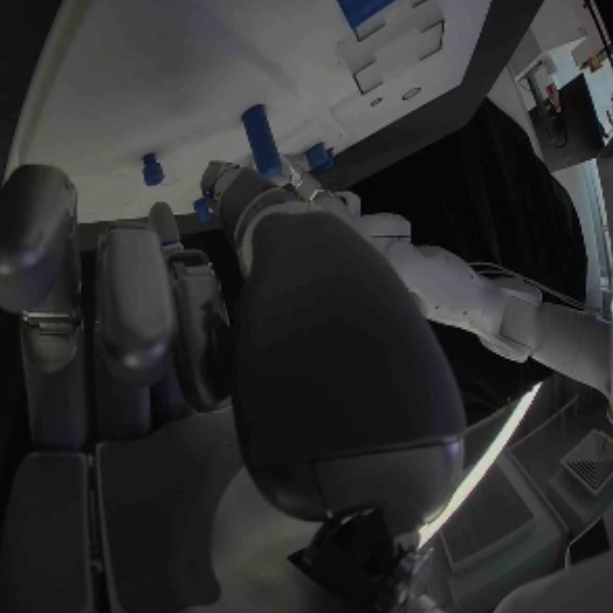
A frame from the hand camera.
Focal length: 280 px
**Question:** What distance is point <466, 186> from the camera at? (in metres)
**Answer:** 1.115

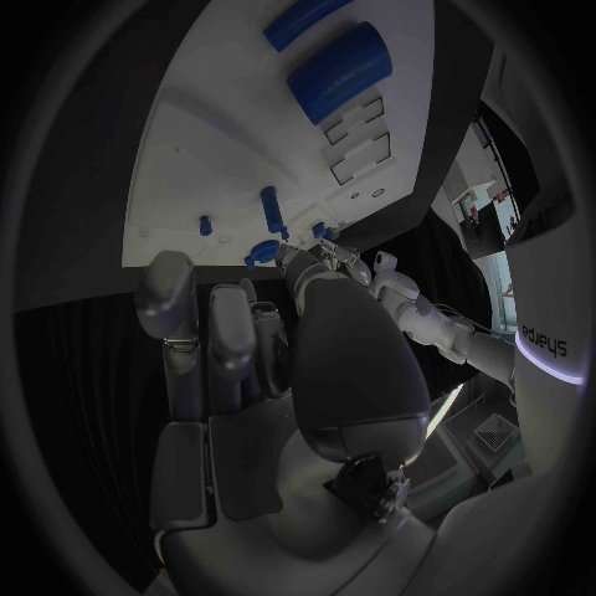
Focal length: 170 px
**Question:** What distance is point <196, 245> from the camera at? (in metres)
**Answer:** 0.219

